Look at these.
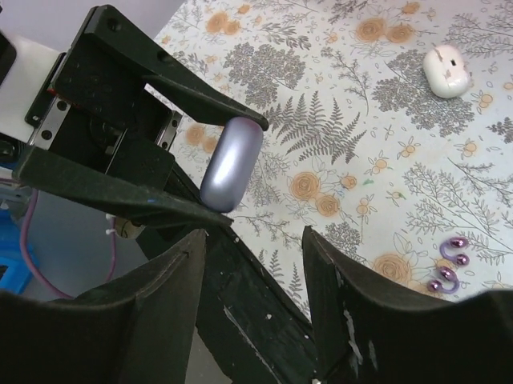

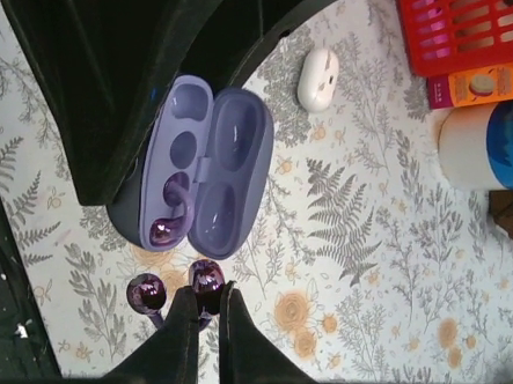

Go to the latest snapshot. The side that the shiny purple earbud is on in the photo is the left.
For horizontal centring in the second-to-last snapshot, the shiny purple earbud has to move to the left.
